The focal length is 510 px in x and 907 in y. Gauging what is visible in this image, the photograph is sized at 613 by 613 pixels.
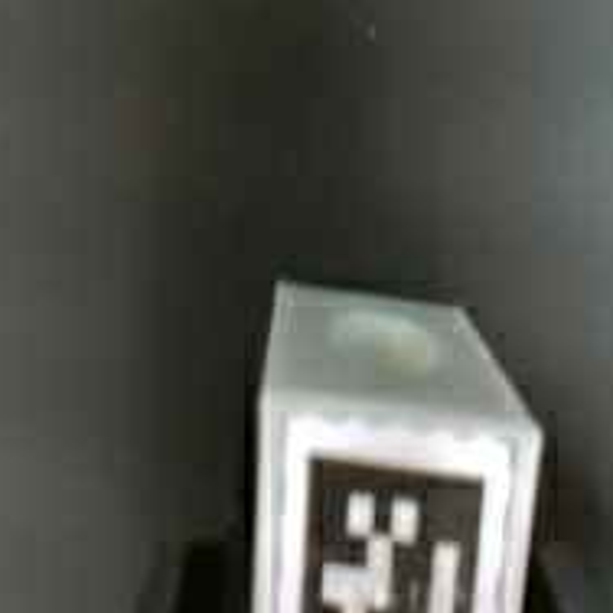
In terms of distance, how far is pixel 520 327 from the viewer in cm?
9.8

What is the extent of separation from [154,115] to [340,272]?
0.038m

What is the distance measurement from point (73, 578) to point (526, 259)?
97 millimetres

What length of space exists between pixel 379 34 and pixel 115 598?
82 millimetres

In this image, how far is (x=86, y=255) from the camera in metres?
0.099

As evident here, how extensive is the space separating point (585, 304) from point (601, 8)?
0.031 metres

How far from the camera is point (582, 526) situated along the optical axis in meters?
0.102

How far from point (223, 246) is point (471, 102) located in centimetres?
4.9

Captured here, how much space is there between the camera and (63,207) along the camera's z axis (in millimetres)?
98

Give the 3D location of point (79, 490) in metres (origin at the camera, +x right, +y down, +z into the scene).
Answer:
(-0.045, 0.021, 0.105)

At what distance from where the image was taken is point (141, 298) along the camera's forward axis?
3.94 inches

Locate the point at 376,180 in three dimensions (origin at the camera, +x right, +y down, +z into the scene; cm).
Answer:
(1.3, -1.3, 9.6)

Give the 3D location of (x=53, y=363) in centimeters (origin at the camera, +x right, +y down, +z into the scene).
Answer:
(-4.9, 0.6, 10.2)

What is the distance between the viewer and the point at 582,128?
93mm

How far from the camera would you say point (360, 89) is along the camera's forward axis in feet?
0.308

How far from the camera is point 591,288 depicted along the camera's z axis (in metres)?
0.097

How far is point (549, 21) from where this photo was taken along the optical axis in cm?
9.1
